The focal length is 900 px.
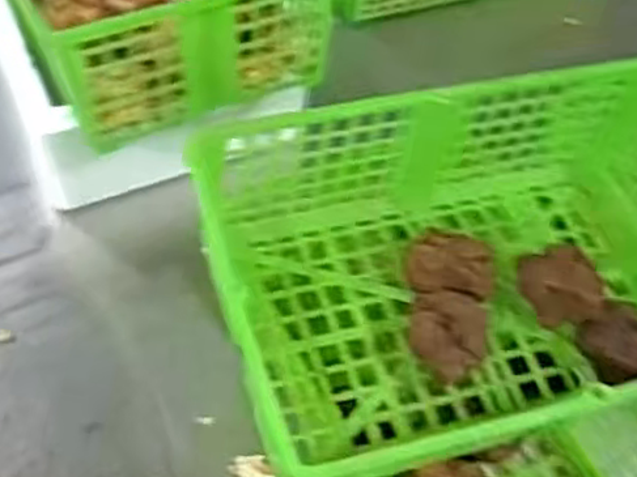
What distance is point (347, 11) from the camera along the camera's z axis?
2.762ft

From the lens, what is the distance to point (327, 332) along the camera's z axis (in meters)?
0.580

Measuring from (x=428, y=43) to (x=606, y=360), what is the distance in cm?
44.4

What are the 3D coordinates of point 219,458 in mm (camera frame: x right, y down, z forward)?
(-72, 158, 652)

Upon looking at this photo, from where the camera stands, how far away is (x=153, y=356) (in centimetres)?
68.4

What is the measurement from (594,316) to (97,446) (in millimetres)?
354

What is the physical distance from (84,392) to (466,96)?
0.348m

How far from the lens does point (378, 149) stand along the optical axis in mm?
583

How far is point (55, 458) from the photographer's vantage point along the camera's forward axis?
2.107ft

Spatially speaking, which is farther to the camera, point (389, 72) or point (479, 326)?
point (389, 72)

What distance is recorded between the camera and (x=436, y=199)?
0.638 m

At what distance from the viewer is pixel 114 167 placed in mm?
710

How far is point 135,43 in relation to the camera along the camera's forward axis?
1.862 ft

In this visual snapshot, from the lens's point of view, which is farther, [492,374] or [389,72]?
[389,72]

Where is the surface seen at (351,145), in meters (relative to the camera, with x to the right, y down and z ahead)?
(0.020, -0.059, 0.573)

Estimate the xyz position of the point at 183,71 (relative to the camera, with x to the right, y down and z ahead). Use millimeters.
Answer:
(-90, -111, 594)

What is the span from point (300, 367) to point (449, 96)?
0.196 m

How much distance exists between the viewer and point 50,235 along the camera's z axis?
0.730 metres

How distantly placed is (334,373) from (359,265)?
0.286ft

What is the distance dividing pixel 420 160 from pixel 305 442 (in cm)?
20.5
